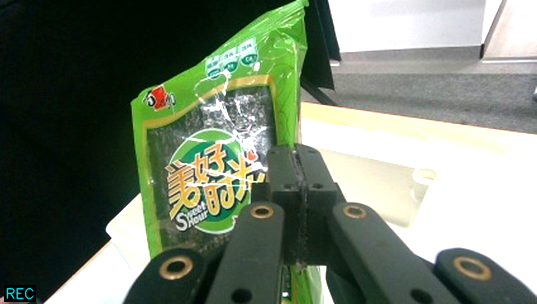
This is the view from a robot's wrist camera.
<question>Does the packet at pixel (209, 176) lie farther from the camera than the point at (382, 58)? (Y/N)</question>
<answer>N</answer>
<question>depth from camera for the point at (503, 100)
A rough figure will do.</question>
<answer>about 45 inches</answer>
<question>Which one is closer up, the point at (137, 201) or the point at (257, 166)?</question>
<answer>the point at (257, 166)</answer>
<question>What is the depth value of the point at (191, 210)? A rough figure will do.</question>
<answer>about 5 inches</answer>
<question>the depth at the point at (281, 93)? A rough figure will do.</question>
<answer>about 5 inches</answer>
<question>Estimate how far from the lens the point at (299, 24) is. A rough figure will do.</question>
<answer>about 5 inches</answer>
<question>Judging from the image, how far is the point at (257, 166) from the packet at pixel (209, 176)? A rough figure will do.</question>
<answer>about 1 inch</answer>
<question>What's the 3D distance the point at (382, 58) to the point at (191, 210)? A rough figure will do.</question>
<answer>about 70 inches</answer>
